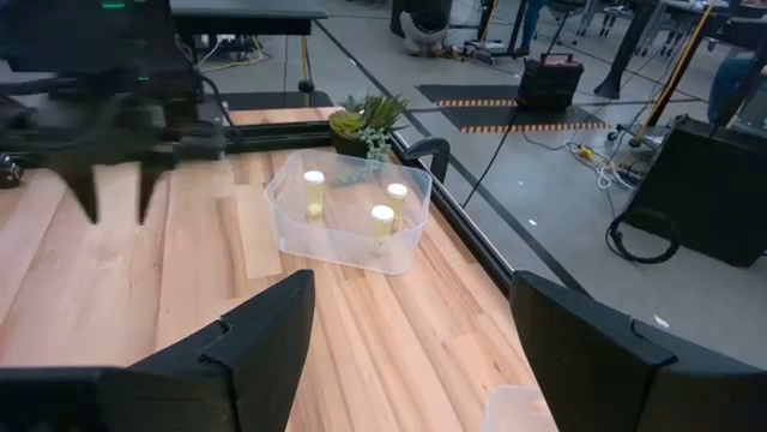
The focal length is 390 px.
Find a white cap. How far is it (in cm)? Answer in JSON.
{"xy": [381, 211], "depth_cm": 48.2}
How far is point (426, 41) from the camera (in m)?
4.258
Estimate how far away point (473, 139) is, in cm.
277.4
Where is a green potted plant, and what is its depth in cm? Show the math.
Position in the image: (361, 124)
Edge pixels: (329, 119), (396, 129)
Span in pixels = √((396 − 329)² + (129 − 119)²) = 68 px
True span ≈ 11.6 cm
Distance from the camera = focal length × true span ÷ span in pixels = 390 × 11.6 ÷ 68 = 66.5 cm
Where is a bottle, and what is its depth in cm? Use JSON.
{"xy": [313, 175], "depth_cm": 53.5}
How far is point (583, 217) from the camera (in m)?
2.126
